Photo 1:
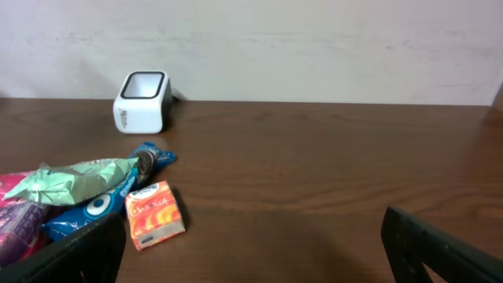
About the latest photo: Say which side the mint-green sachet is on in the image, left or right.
left
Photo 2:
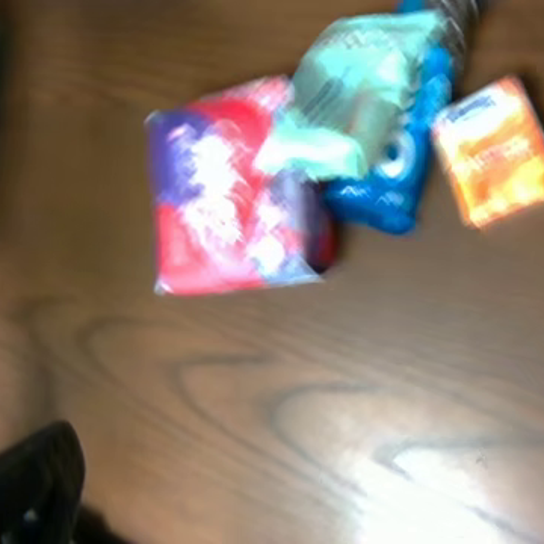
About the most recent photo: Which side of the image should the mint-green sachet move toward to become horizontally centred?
left
